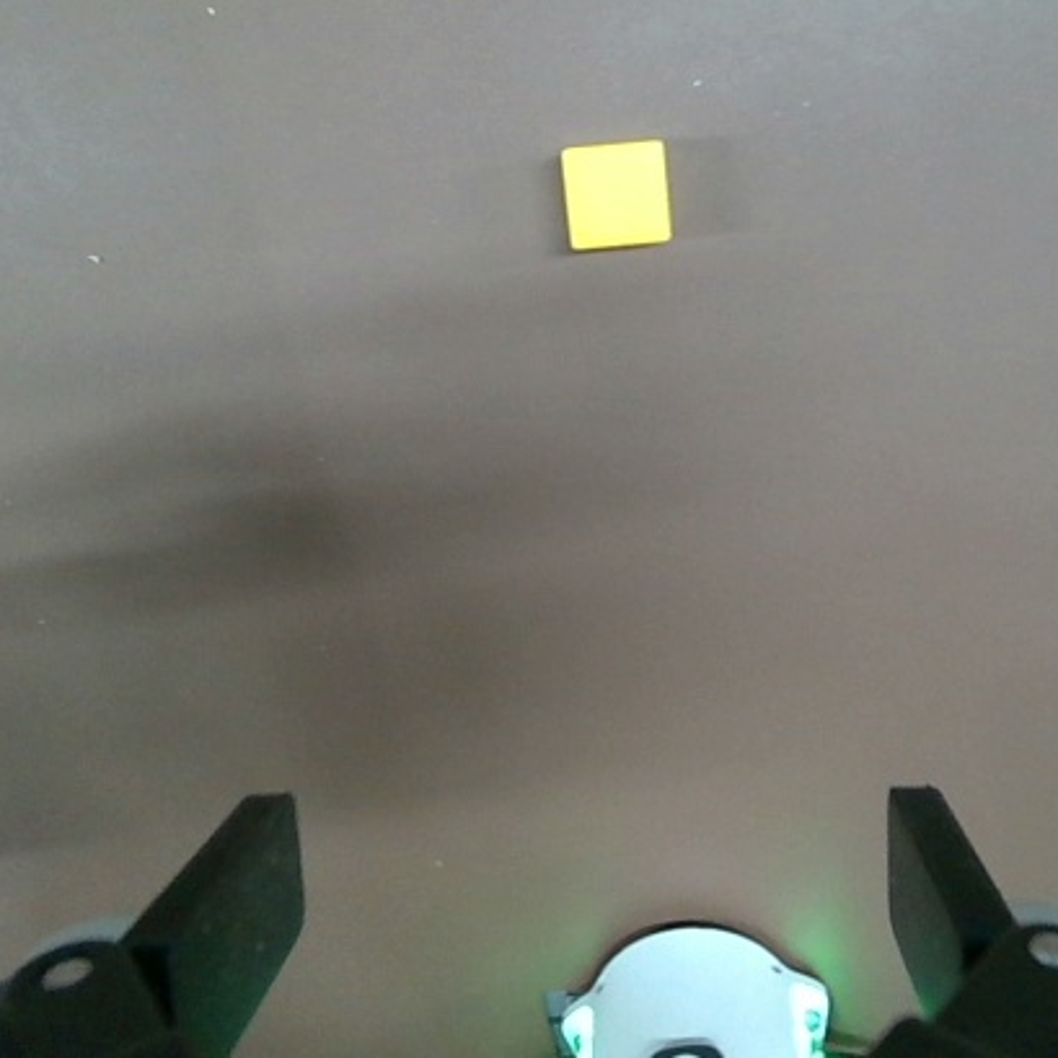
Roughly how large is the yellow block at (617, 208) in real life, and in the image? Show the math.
Actual size ≈ 5.0 cm
Opposite edges: (611, 145), (621, 246)
Apparent size = √((621 - 611)² + (246 - 145)²) = 101 px
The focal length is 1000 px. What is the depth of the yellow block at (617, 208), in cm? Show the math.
Distance = focal length · actual size / apparent size = 1000 · 5.0 / 101 = 49.5 cm
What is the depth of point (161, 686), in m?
0.650
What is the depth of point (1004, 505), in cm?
59.9
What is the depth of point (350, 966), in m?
0.722
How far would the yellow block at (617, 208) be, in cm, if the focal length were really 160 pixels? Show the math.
Distance = focal length · actual size / apparent size = 160 · 5.0 / 101 = 7.9 cm
